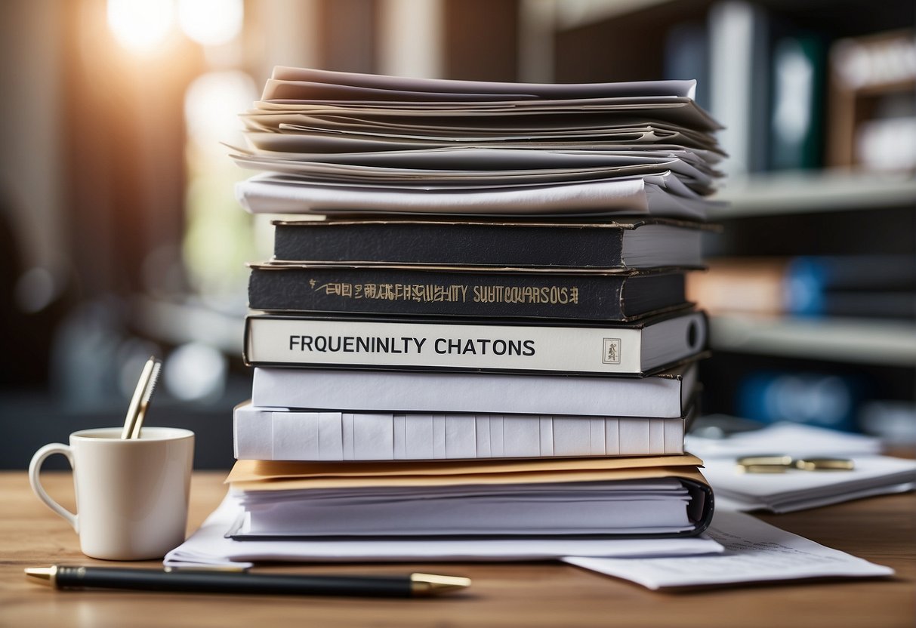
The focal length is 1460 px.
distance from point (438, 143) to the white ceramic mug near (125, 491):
25.3 cm
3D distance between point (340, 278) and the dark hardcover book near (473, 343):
8.1 cm
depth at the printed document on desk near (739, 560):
75.5 cm
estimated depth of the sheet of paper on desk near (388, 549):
77.2 cm
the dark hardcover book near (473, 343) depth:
78.4 cm
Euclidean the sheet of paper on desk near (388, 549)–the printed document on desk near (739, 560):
18.4 cm
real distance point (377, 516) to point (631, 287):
18.4 cm
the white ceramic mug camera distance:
78.0 cm
